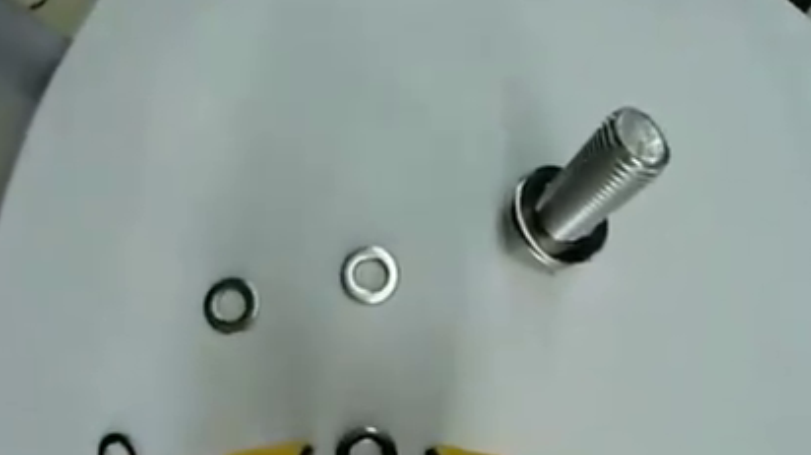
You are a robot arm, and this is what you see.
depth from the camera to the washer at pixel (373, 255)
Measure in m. around 0.141 m
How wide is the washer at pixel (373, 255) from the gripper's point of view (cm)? around 1.8 cm
